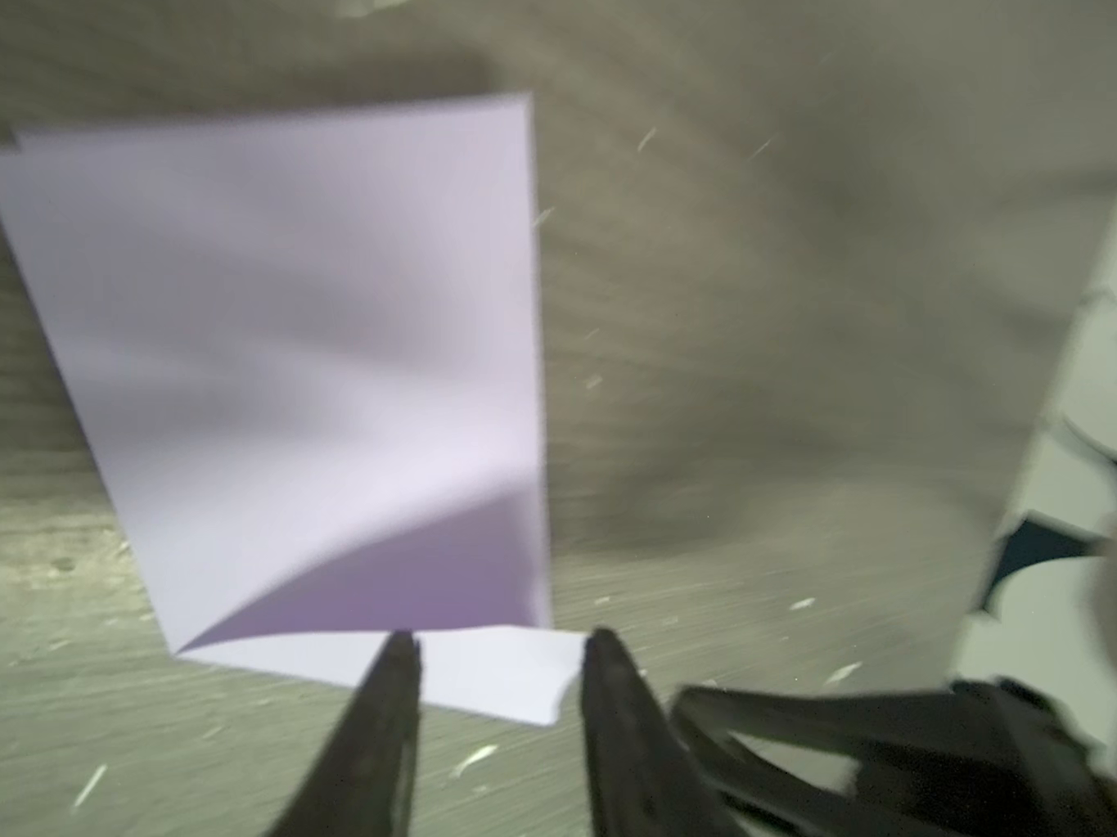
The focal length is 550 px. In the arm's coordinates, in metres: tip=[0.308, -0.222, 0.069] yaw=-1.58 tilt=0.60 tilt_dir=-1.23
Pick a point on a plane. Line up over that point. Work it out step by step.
Plane: pixel (286, 359)
Where the gripper would land: (367, 510)
Error right in the picture ≈ -0.016 m
Error up in the picture ≈ 0.041 m
Picture right, in the arm's axes = (cos(yaw), sin(yaw)) = (cos(-1.58), sin(-1.58)) = (-0.009, -1.000)
Picture up, in the arm's axes = (-sin(yaw), cos(yaw)) = (1.000, -0.009)
Move = error right × picture right + error up × picture up = -0.016 × (-0.009, -1.000) + 0.041 × (1.000, -0.009) = (0.041, 0.016) m
Goal = tip + move = (0.308, -0.222) + (0.041, 0.016) = (0.349, -0.206) m
Distance to move = √(0.041² + 0.016²) = 0.044 m
Lined up before moving (within 0.02 m)? 0.044 ≥ 0.02, so no
